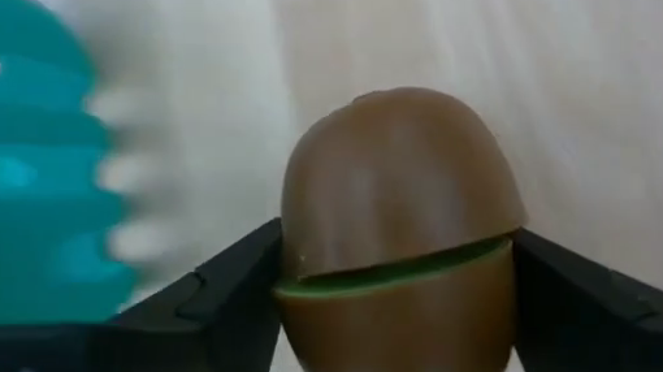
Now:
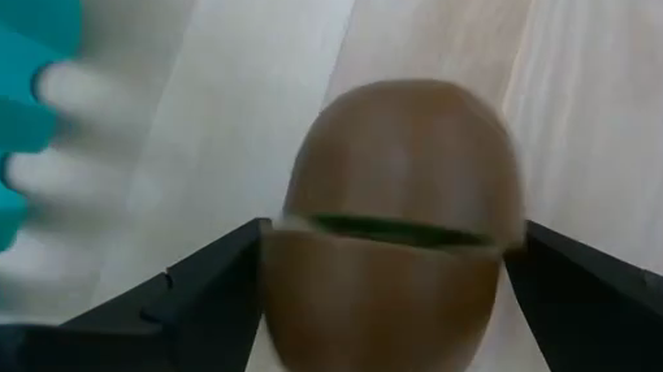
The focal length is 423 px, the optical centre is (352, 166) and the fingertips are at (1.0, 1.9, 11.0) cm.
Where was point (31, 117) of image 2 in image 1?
[89, 129]
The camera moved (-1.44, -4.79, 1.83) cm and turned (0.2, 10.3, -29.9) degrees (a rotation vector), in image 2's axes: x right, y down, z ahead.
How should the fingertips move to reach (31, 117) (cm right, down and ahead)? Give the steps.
In image 1: (89, 129)
Lens distortion: small
With the camera's turn undone = (89, 129) rotated by (-0.2, -10.3, 29.9) degrees = (37, -38)
Shift in y = -38 - 117 = -155 px
Pixels from centre = -38 - 166 = -204 px
Depth = (focal length × move down - pixels from centre × move ahead) / shift = (423 × (-4.79) - (-204) × 1.83) / (-155) = (-2026.17 - (-373.32)) / (-155) = -1652.85 / (-155) = 10.7 cm
Right of the camera = (x - centre x) × depth / focal length = (31 - 352) × 10.7 / 423 = -8.1 cm
Down from the camera = (y - centre y) × depth / focal length = (117 - 166) × 10.7 / 423 = -1.2 cm
From the fingertips = (right, down, depth) - fingertips = (-8.1, -1.2, 10.7) - (1.0, 1.9, 11.0) = (-9.1, -3.1, -0.3) cm
Is that point where the fingertips would close? no
